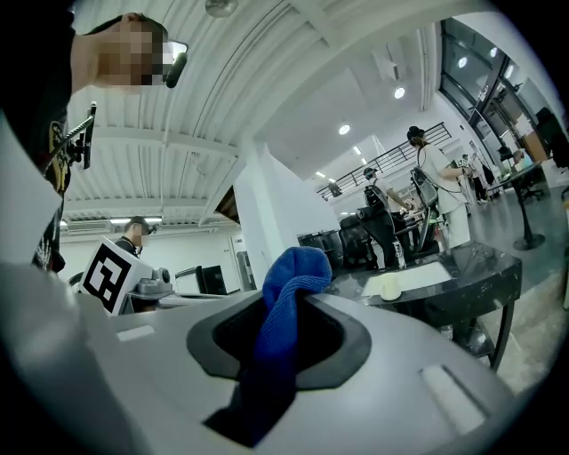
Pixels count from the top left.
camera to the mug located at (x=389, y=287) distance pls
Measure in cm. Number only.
42
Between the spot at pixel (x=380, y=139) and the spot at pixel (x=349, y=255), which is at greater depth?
spot at pixel (x=380, y=139)
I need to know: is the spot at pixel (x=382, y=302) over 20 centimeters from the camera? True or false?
True.
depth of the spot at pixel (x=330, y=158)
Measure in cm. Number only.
633
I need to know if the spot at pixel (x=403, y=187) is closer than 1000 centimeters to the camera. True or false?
True.
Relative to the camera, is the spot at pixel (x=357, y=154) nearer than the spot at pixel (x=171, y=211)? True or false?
False.
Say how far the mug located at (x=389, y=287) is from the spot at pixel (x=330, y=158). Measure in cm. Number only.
723
